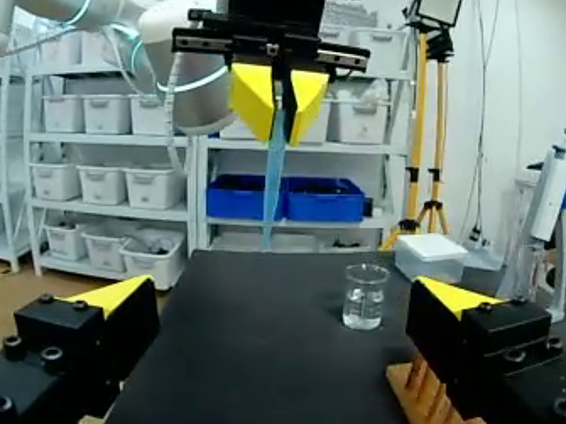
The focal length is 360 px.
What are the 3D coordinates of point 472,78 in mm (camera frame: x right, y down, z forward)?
(1452, -968, 2297)

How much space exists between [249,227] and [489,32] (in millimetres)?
2372

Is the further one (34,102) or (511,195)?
(511,195)

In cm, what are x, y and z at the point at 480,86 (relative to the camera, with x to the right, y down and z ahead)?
(153.1, -90.9, 231.3)

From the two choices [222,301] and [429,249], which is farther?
[429,249]

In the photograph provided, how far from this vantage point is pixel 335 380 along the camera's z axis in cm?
38.5

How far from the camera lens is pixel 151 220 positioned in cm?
225.9

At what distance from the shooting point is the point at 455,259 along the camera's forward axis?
614 millimetres

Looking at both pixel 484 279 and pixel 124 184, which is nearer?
pixel 484 279

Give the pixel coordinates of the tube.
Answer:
(271, 176)

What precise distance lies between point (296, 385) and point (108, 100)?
6.420 feet

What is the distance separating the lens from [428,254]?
2.018ft

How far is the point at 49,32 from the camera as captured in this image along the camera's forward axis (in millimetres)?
1707

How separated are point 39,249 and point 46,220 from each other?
0.231 m

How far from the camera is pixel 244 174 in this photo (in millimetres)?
2400

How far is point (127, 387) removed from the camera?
341 mm

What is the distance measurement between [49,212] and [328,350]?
2.533 m

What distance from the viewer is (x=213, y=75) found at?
38.0 centimetres
